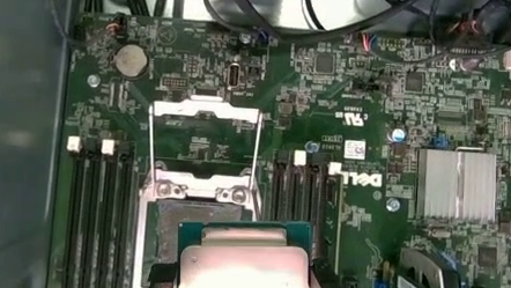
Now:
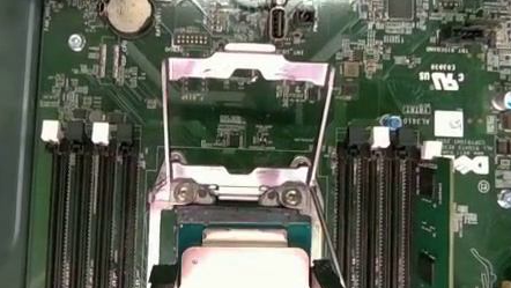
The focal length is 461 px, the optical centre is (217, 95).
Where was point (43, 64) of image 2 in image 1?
[69, 95]
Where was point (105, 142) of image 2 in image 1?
[111, 153]
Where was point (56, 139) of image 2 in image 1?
[77, 149]
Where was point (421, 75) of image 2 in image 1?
[336, 114]
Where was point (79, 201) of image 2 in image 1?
[90, 193]
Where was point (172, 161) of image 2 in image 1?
[156, 168]
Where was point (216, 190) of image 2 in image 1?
[186, 189]
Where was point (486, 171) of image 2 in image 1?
[379, 184]
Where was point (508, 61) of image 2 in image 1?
[400, 106]
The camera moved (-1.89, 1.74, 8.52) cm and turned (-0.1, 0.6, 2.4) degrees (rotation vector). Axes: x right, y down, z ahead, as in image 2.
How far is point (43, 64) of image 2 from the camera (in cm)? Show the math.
Same point in image 1: (69, 95)
Lens distortion: small
Corrected for the turn = (69, 95) rotated by (0.1, -0.6, -2.4) degrees = (64, 101)
Shift in y = 101 - 64 = 37 px
Pixels from centre = 101 - 95 = 6 px
Depth = (focal length * move down - pixels from centre * move ahead) / shift = (461 * 1.74 - 6 * 8.52) / 37 = (802.14 - 51.12) / 37 = 751.02 / 37 = 20.3 cm
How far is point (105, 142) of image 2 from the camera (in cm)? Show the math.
Same point in image 1: (111, 153)
Lens distortion: small
Corrected for the turn = (111, 153) rotated by (0.1, -0.6, -2.4) degrees = (108, 157)
Shift in y = 157 - 142 = 15 px
Pixels from centre = 157 - 95 = 62 px
Depth = (focal length * move down - pixels from centre * move ahead) / shift = (461 * 1.74 - 62 * 8.52) / 15 = (802.14 - 528.24) / 15 = 273.9 / 15 = 18.3 cm
